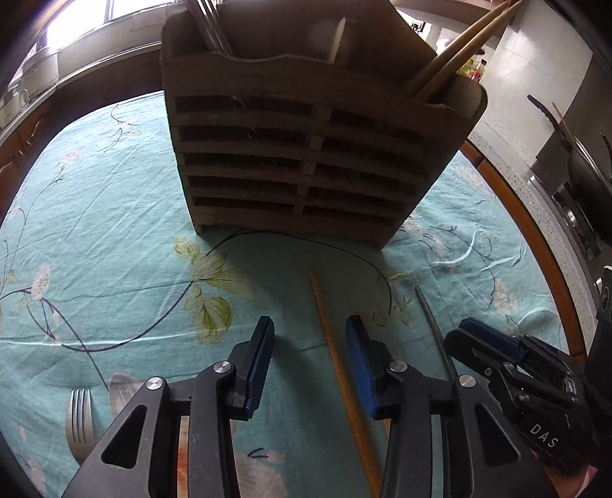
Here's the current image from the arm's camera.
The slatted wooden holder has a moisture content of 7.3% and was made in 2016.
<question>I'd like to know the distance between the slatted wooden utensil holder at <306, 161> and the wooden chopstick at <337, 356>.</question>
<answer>11.2 centimetres</answer>
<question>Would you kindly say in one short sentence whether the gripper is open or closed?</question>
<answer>The gripper is open.</answer>
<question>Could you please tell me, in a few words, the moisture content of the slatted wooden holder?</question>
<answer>7.3% moisture</answer>
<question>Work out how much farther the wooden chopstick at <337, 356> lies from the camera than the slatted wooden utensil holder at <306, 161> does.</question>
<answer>2.0 centimetres</answer>
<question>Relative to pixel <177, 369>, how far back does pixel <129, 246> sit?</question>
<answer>2.9 centimetres</answer>
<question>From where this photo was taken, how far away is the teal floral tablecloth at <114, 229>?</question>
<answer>14.4 centimetres</answer>
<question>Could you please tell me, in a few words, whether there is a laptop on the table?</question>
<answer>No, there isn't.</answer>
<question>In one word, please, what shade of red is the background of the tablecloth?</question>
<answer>Blue</answer>
